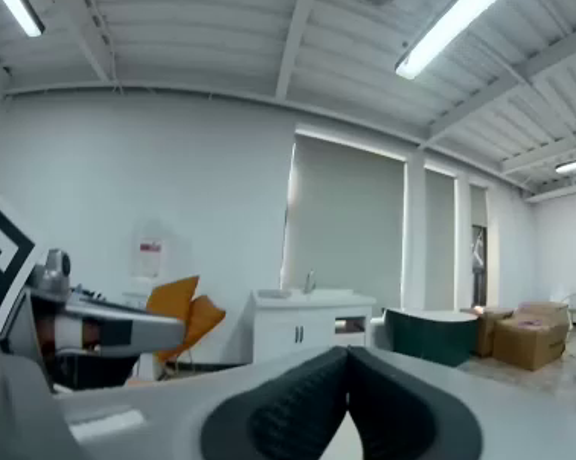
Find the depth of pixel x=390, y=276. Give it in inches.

99.4

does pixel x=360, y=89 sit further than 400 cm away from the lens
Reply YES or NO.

NO

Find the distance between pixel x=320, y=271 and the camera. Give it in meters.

2.397

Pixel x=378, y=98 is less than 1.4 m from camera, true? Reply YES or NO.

NO

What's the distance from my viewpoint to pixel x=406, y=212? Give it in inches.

104.0

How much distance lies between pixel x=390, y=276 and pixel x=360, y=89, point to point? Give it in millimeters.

2140

